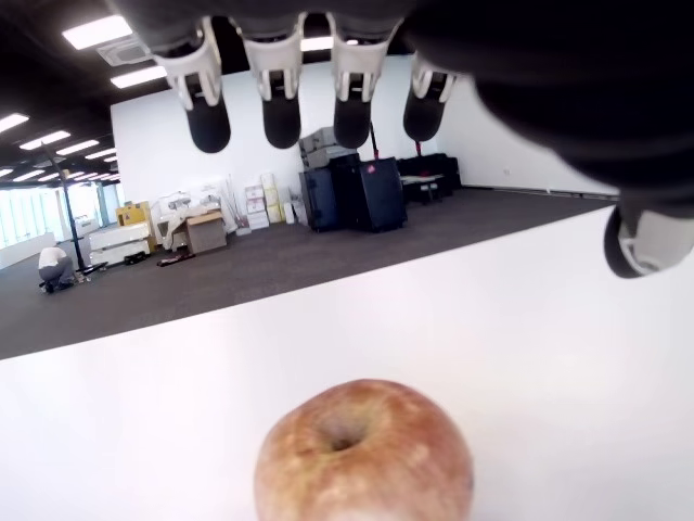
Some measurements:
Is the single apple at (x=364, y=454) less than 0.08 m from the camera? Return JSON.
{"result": false}
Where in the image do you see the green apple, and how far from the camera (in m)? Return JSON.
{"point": null, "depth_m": null}
